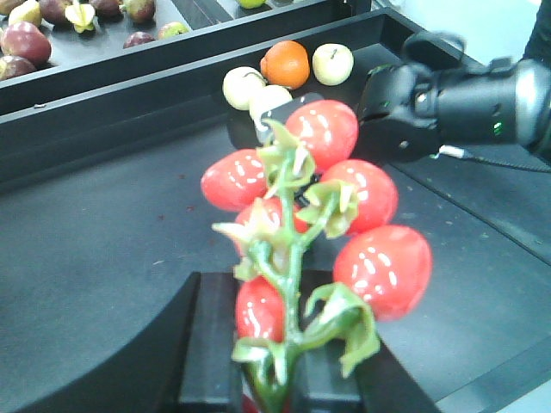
What is the depth value of the surface at (350, 133)? I need it in centimetres.

The depth is 16.6 centimeters.

Determine the distance from the surface at (263, 54) to the surface at (271, 261). I need it in centimetres.

My estimate is 82.9 centimeters.

Judging by depth only, is the surface at (270, 265) nearer to the viewer than the surface at (37, 40)? True or false?

True

How far from the surface at (247, 72) is the surface at (37, 40)? I need it in centimetres.

About 49.7 centimeters, straight-line.

Which is nearer to the camera, would you say: the surface at (271, 261) or the surface at (247, 72)?

The surface at (271, 261) is nearer.

Need depth of the surface at (263, 54) from the camera. I need it in centimetres.

Maybe 87.7 centimeters.

Can you tell how far the surface at (34, 328) is from the camera? I need it in centimetres.

55.2 centimeters or so.

